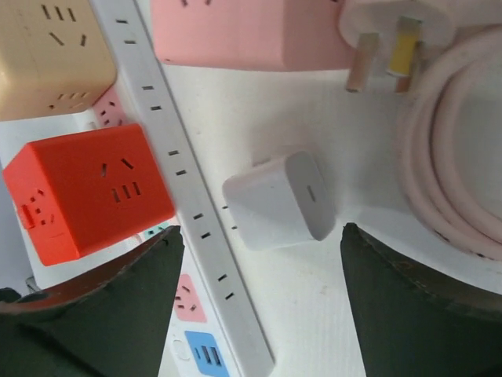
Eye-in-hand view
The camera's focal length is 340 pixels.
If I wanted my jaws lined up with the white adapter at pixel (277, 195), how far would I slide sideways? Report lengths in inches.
About 0.3 in to the right, I think.
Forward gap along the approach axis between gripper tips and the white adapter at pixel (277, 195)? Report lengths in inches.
The white adapter at pixel (277, 195): 0.5 in.
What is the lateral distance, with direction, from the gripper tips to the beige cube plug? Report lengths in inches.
Roughly 4.3 in to the left for the beige cube plug.
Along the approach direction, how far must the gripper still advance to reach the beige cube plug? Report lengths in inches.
Still 2.7 in.
